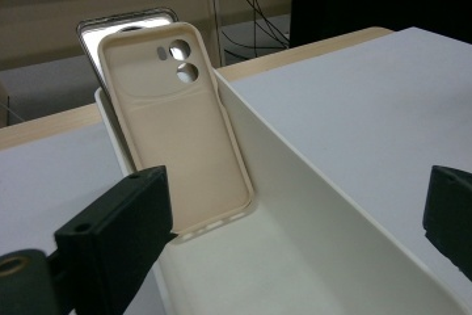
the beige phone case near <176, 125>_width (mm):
83
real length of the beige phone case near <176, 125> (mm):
168
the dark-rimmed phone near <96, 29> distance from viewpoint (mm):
219
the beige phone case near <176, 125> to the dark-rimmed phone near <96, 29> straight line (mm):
93
